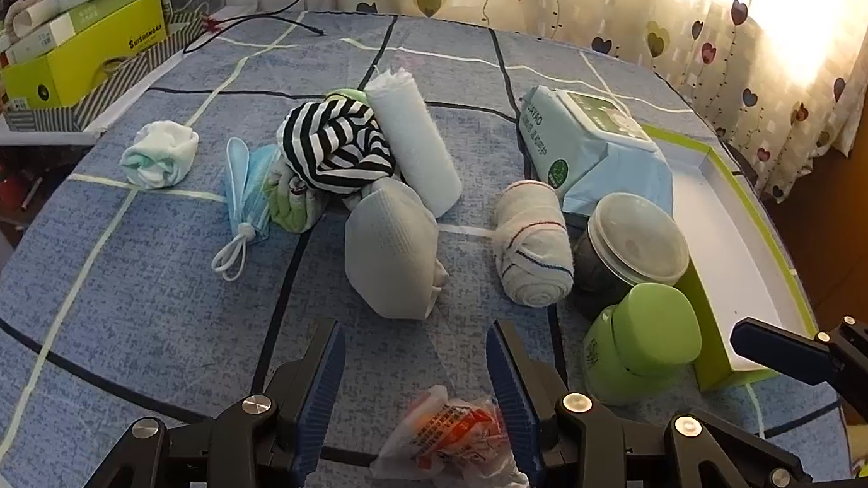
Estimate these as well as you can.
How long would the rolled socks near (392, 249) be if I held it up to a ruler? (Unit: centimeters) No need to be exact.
8 centimetres
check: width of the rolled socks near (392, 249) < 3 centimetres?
Nope
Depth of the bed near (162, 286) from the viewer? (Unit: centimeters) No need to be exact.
21 centimetres
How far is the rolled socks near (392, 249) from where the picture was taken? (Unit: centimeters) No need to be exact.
20 centimetres
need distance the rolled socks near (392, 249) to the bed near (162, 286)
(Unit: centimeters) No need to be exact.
15 centimetres
